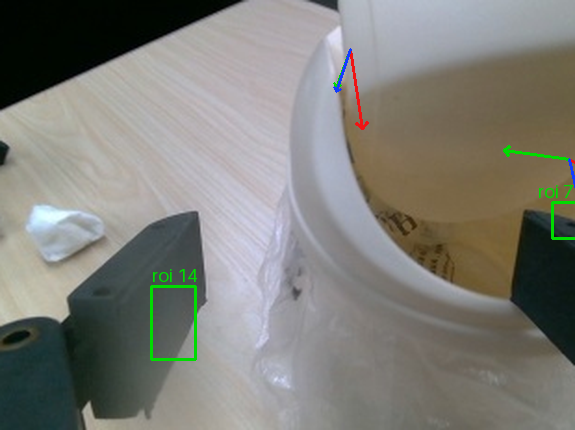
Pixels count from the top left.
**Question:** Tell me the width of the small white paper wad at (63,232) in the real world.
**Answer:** 3.8 cm.

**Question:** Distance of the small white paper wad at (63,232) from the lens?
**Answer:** 27.7 cm.

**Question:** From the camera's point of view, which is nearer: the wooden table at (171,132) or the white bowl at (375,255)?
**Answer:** The white bowl.

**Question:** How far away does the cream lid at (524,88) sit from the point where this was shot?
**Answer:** 10.4 cm.

